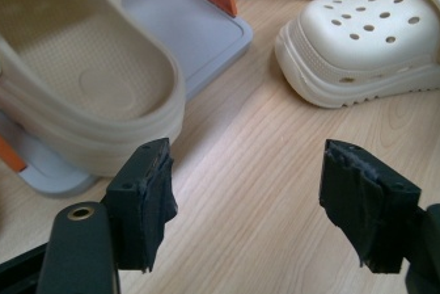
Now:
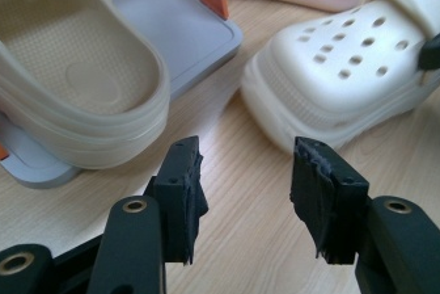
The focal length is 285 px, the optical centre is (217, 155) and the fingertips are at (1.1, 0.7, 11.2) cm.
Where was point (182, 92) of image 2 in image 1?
[197, 92]
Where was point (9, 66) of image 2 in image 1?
[24, 76]
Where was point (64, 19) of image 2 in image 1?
[75, 25]
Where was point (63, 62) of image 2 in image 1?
[76, 69]
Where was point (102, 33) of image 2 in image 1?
[113, 37]
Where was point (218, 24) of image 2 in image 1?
[227, 21]
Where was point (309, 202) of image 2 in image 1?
[347, 208]
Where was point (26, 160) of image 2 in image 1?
[44, 171]
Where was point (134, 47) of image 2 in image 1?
[146, 50]
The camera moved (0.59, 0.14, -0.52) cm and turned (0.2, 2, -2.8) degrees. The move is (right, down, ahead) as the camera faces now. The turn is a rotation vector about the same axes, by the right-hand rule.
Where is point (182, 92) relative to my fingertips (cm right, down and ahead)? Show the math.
Same point in image 1: (197, 92)
Lens distortion: small
Without the rotation = (197, 92) rotated by (-0.2, -2, 2.8) degrees = (190, 92)
Shift in x = 190 - 182 = 8 px, too small to triangulate
Depth: about 25.1 cm
Right of the camera = (x - centre x) * depth / focal length = (182 - 217) * 25.1 / 285 = -3.1 cm
Down from the camera = (y - centre y) * depth / focal length = (92 - 155) * 25.1 / 285 = -5.5 cm
From the fingertips = (right, down, depth) - fingertips = (-3.1, -5.5, 25.1) - (1.1, 0.7, 11.2) = (-4.2, -6.2, 13.9) cm
If I closed now, would that point be between the fingertips? no
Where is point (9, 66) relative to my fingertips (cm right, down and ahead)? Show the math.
Same point in image 1: (24, 76)
Lens distortion: small
Without the rotation = (24, 76) rotated by (-0.2, -2, 2.8) degrees = (14, 65)
Shift in x = 14 - 9 = 5 px, too small to triangulate
Depth: about 14.3 cm
Right of the camera: about -10.6 cm
Down from the camera: about -4.5 cm
From the fingertips = (right, down, depth) - fingertips = (-10.6, -4.5, 14.3) - (1.1, 0.7, 11.2) = (-11.7, -5.2, 3.1) cm
If I closed now, would that point be between the fingertips? no
